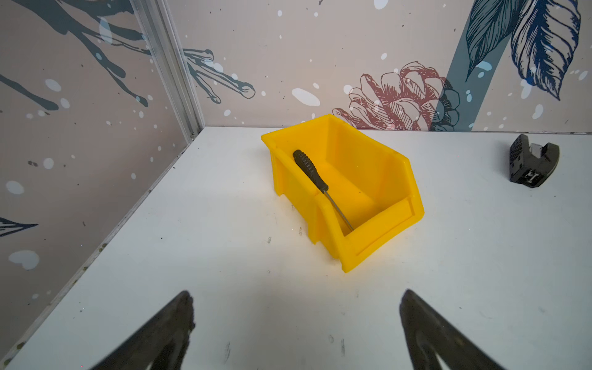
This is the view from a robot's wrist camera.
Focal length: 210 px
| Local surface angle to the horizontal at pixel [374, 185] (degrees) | 88 |
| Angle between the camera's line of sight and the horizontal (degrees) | 42 |
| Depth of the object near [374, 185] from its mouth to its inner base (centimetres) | 7.6 |
